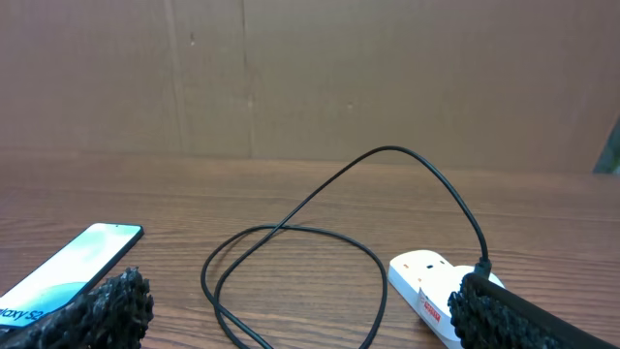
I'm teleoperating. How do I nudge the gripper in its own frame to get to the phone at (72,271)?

left: 0.260 m / down: 0.170 m / forward: 0.193 m

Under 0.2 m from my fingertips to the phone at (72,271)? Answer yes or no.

no

